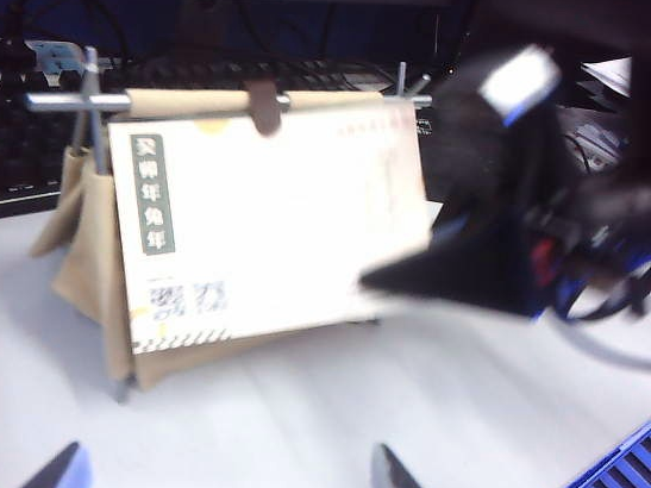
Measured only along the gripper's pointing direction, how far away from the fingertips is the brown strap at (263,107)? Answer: 191 millimetres
